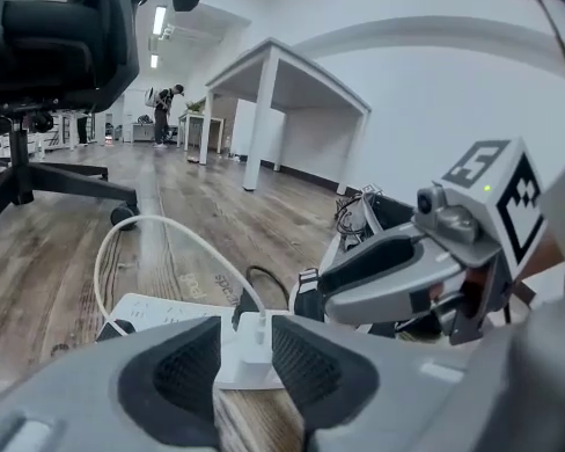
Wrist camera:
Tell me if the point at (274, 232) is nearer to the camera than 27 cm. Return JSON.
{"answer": false}
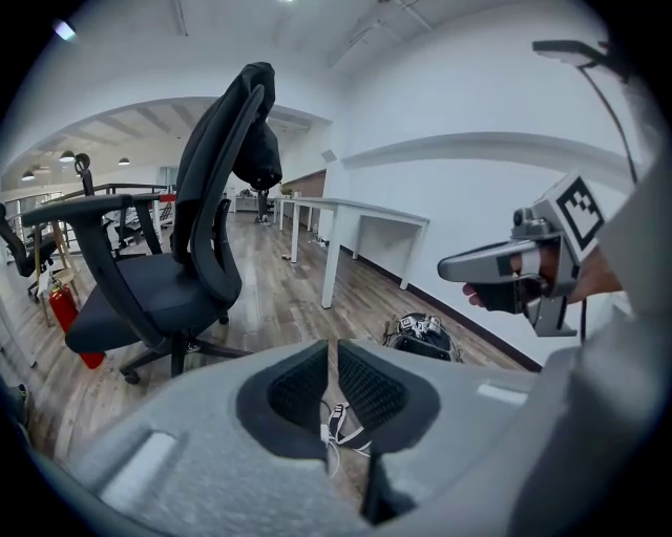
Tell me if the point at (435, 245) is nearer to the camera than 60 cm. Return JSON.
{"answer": false}
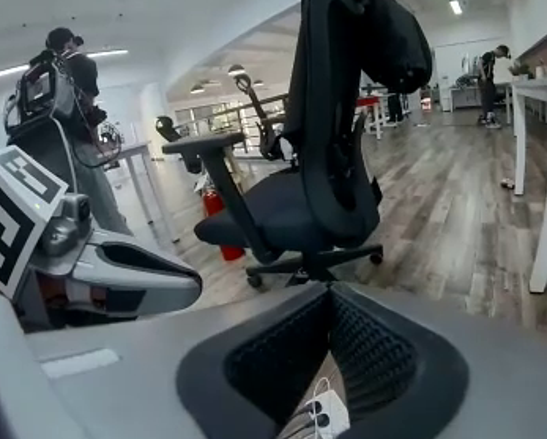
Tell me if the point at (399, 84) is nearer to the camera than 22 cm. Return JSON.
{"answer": false}
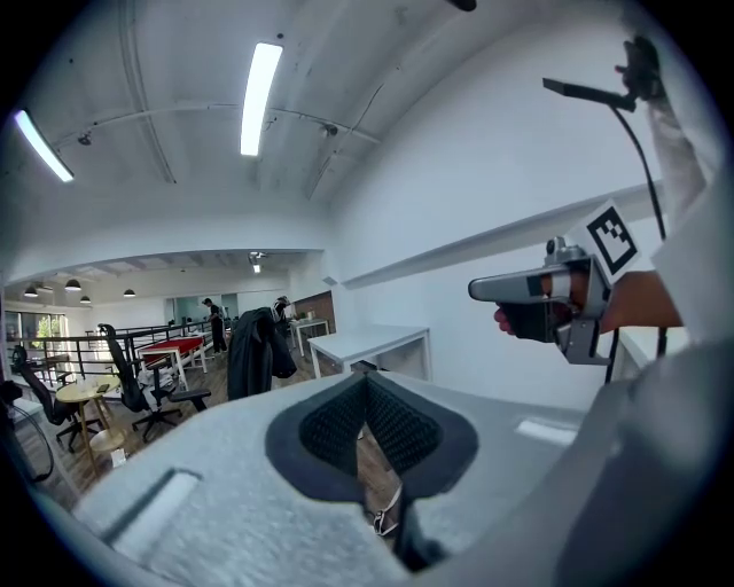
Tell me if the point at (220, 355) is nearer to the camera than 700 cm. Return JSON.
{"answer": true}
